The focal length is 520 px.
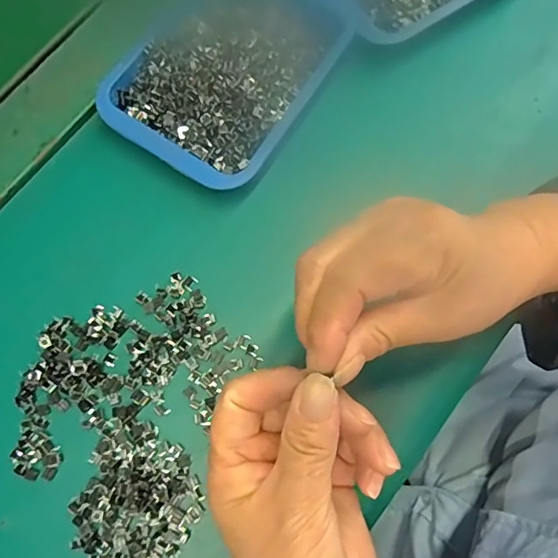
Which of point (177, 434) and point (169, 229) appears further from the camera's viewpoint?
point (169, 229)

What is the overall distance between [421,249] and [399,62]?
0.206 metres

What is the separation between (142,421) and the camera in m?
0.304

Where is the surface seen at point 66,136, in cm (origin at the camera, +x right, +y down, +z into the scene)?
(-14.2, -9.5, 35.4)

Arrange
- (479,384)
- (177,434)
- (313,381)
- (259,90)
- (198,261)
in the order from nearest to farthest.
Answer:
(313,381) < (177,434) < (259,90) < (198,261) < (479,384)

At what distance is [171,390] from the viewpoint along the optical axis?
0.309 metres

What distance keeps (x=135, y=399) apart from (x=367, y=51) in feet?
0.878

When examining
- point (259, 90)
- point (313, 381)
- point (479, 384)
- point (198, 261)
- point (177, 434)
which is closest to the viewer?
point (313, 381)

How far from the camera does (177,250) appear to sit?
364mm

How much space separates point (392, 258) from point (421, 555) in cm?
27.8

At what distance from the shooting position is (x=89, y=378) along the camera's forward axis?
30.8 cm

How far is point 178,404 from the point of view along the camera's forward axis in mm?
307

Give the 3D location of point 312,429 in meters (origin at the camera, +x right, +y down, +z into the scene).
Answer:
(0.013, 0.060, 0.204)

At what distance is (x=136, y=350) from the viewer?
12.27 inches

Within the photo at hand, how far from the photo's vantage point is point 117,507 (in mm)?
289

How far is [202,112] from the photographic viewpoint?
0.329 metres

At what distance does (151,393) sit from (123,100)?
190mm

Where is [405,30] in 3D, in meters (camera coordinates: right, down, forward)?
(0.084, -0.165, 0.348)

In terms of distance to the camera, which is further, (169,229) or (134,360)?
(169,229)

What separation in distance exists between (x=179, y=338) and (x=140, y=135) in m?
0.130

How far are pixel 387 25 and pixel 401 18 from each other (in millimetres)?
11

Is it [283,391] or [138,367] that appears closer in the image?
[283,391]

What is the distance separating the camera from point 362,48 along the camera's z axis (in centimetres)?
34.7
